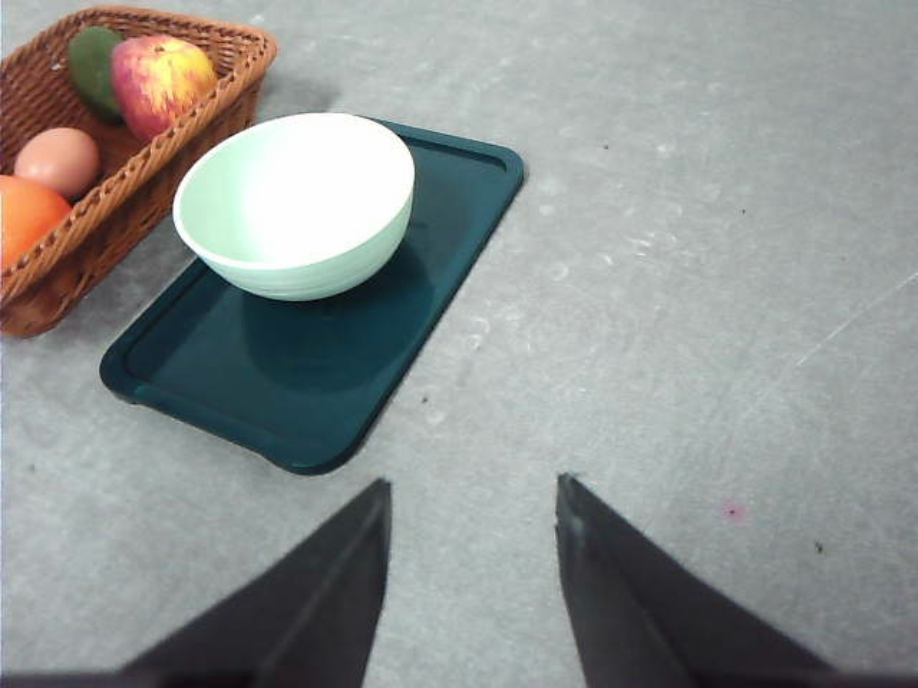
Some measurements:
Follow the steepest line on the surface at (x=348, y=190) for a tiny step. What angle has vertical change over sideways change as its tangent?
about 45 degrees
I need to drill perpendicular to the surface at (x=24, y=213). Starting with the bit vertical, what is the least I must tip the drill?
about 32 degrees
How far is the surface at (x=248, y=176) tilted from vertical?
about 28 degrees
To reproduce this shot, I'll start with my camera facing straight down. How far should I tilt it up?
about 38 degrees
